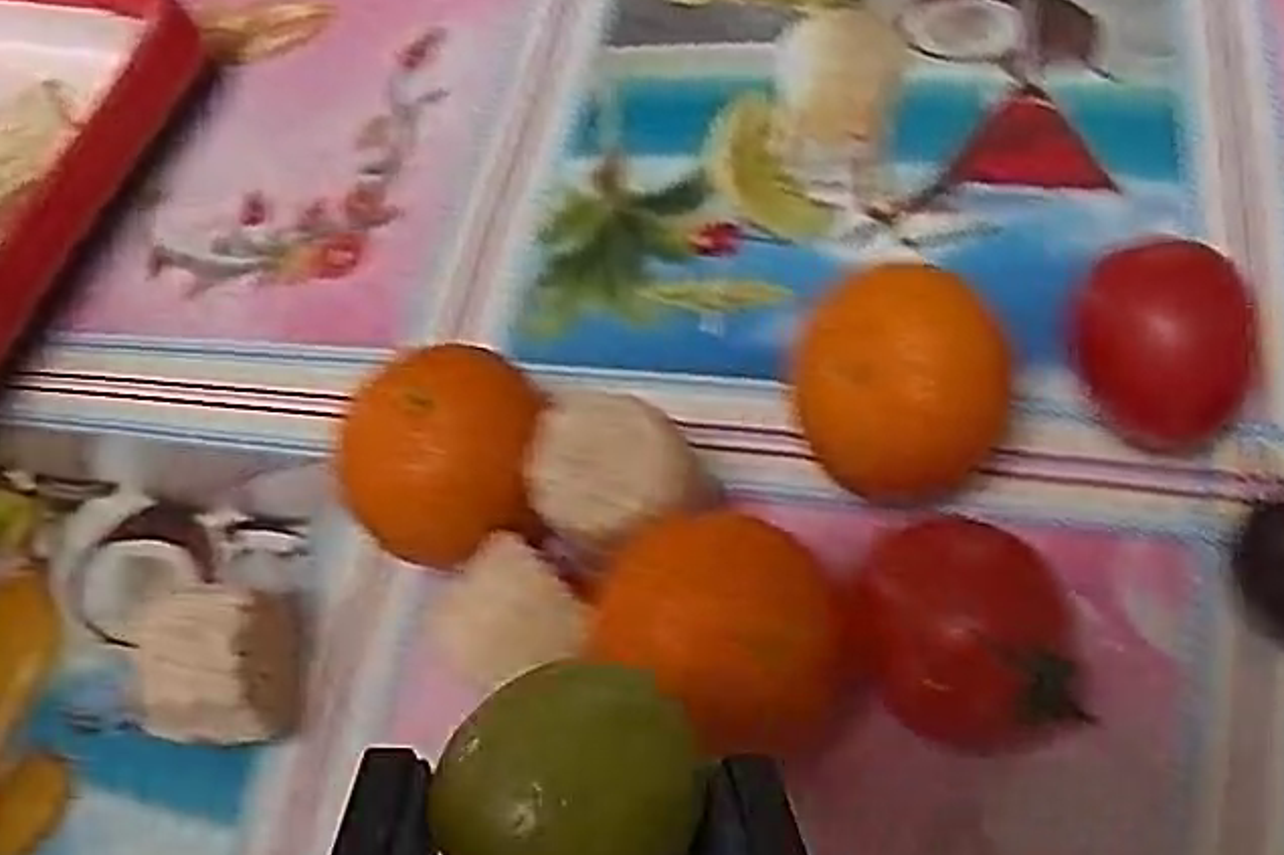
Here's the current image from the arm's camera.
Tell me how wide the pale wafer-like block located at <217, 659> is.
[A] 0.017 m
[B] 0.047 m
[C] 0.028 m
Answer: C
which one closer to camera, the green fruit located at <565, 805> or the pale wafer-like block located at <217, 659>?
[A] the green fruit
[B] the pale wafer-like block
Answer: A
